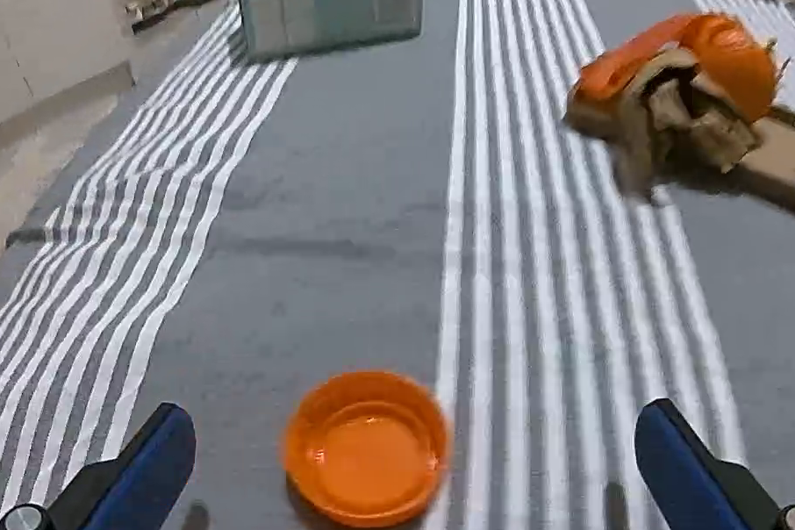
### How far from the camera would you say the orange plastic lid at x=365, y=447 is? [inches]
Approximately 5.1 inches

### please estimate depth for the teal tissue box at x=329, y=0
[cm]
Approximately 28.2 centimetres

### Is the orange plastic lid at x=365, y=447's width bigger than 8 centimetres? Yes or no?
No

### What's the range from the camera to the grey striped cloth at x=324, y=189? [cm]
Approximately 20.7 centimetres

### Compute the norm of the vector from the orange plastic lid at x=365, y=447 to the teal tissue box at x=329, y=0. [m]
Approximately 0.248 metres

